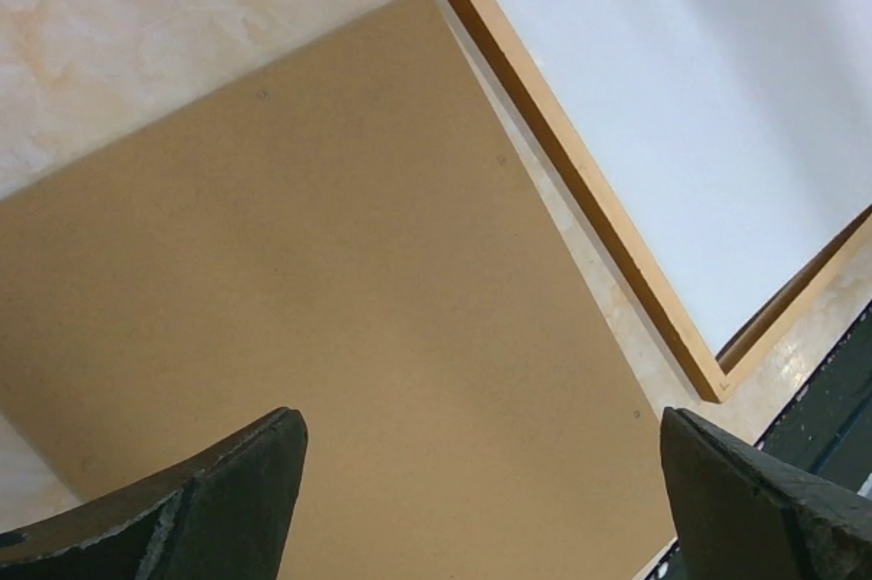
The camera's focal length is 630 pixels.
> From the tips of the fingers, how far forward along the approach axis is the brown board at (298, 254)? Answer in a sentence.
Along where the gripper points, the separation between its tips and the brown board at (298, 254) is 17.5 cm.
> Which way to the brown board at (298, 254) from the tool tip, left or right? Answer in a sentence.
Relative to my fingers, the brown board at (298, 254) is on my left.
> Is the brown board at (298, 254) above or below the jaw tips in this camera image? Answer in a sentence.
In the camera image, the brown board at (298, 254) is above the jaw tips.
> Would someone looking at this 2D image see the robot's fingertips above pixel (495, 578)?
Yes.
